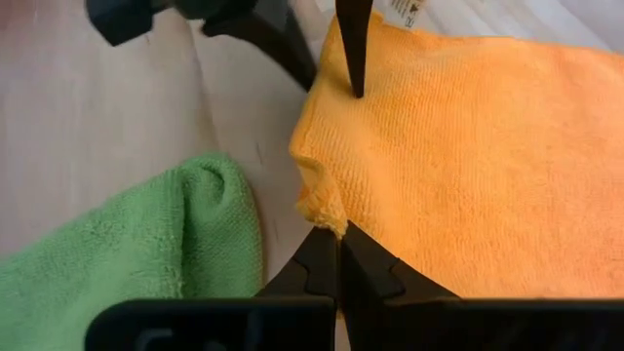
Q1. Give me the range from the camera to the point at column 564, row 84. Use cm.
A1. 18.3 cm

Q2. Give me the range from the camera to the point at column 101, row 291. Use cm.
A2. 12.5 cm

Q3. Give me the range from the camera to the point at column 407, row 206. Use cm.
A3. 15.3 cm

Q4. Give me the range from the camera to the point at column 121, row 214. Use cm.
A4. 14.2 cm

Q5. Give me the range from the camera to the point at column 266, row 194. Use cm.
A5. 16.9 cm

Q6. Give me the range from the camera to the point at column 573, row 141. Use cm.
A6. 16.7 cm

